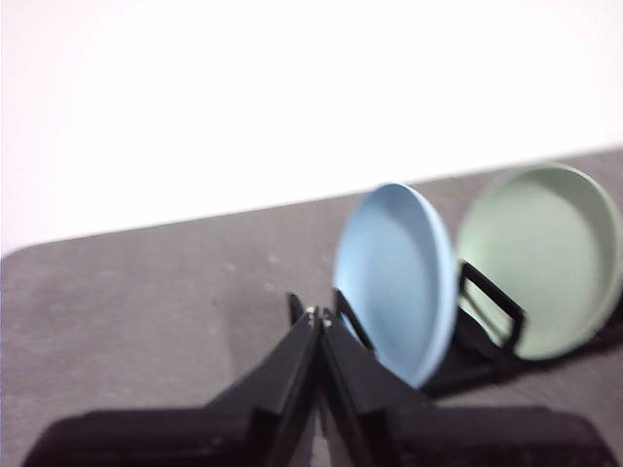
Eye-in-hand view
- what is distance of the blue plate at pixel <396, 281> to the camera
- It's roughly 0.445 metres from the lens.
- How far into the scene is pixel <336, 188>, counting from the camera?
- Somewhere near 0.873 metres.
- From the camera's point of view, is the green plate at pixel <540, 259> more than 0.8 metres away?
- no
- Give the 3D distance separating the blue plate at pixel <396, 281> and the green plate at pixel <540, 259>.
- Roughly 0.167 metres.
